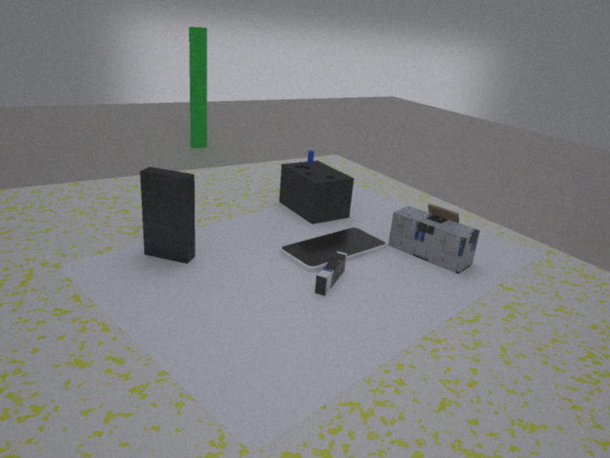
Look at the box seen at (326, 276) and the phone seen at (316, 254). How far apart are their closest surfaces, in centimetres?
0.5 cm

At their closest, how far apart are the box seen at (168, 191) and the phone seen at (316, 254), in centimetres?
12.2 cm

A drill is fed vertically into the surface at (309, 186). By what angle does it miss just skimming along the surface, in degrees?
1°

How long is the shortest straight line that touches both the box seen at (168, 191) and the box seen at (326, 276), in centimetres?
18.1 cm

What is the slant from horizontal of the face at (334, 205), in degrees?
90°

